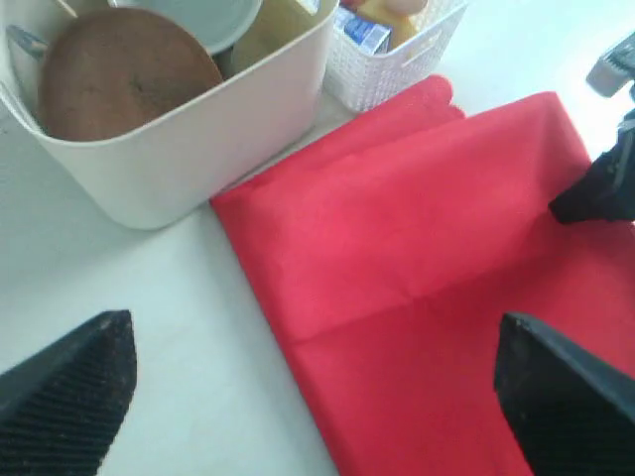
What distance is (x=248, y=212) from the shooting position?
42.1cm

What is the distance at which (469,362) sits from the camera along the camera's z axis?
383mm

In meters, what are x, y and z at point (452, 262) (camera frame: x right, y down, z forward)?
(0.118, 0.040, 0.422)

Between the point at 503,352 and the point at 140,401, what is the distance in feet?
1.050

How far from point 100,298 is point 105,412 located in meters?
0.320

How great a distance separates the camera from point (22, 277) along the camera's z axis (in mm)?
401

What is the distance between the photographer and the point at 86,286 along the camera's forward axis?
40.0 centimetres

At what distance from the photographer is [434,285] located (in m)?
0.411

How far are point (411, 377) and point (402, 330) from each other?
0.117 feet

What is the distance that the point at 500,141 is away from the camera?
472mm

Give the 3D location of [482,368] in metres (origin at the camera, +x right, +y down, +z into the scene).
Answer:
(0.130, 0.119, 0.382)

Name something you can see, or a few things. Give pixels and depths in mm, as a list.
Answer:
- bin (199, 149): 355 mm

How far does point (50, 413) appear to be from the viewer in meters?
0.084

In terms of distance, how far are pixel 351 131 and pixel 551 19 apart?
0.951 ft

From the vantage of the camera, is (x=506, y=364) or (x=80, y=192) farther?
(x=80, y=192)

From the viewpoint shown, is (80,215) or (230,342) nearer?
(230,342)

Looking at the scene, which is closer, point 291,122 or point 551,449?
point 551,449

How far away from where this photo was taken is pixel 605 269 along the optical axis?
0.419 meters
